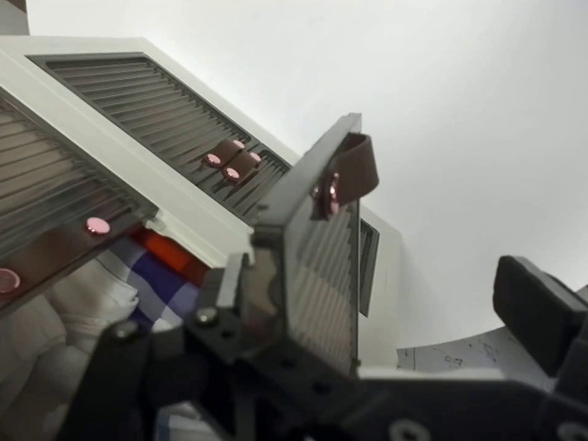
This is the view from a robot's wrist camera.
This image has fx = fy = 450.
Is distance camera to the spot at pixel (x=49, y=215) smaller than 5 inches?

no

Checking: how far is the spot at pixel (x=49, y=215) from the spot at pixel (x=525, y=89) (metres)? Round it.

roughly 0.52 metres

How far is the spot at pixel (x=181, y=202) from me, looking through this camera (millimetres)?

roughly 371 millimetres

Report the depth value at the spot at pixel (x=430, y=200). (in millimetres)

roughly 614 millimetres

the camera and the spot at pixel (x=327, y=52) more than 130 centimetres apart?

no

